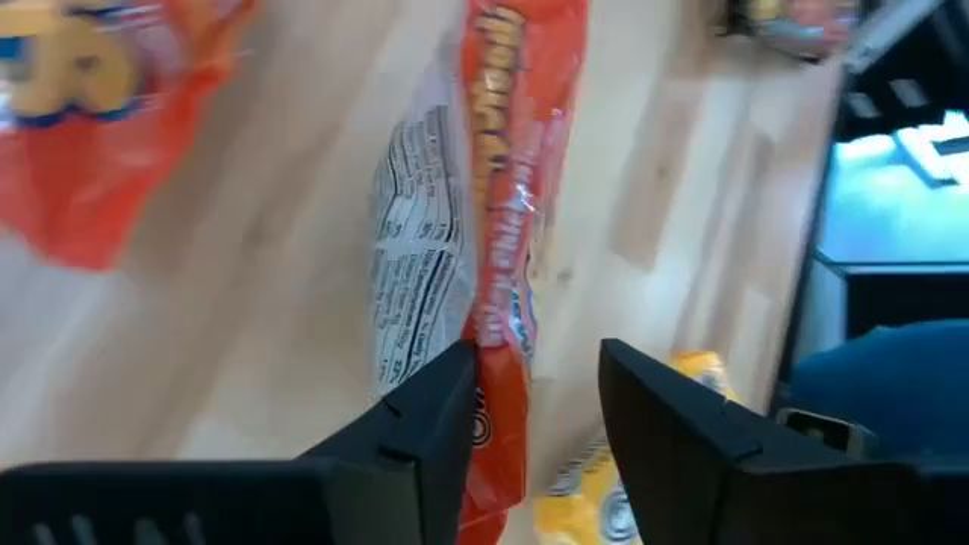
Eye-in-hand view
whats the distance to the red Maruchan chicken packet at 115,65 from the gripper fingers
[centimeters] Just the number. 11.6
How far is the yellow packet at 583,512 from the tool's pointing line, up or down, in the wrist camera image in centimeters? Just the number. Use signs: + is down. 9.8
Would lining up on the yellow packet at 583,512 mean heading right? Yes.
how far do I still have to push forward to be even with the yellow packet at 583,512
[centimeters] Just the number. 5.4
